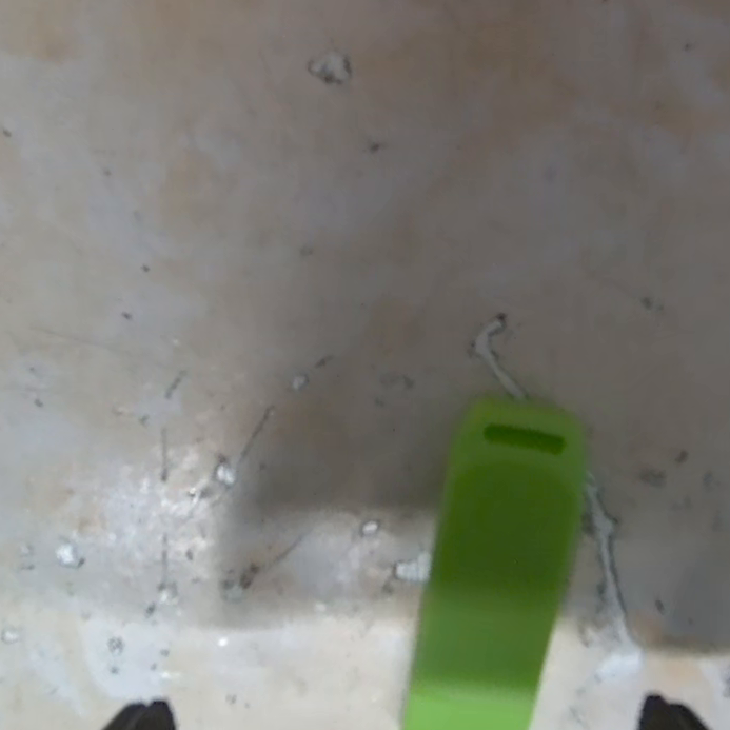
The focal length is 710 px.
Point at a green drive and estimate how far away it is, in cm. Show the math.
Position in the image: (494, 588)
Opposite edges: (427, 583), (560, 609)
Size in the image = √((560 − 427)² + (609 − 583)²) = 136 px
Actual size ≈ 1.8 cm
Depth = focal length × actual size / size in the image = 710 × 1.8 / 136 = 9.4 cm
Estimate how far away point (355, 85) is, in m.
0.088
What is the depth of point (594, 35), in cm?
8.4
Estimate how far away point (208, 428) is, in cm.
10.2
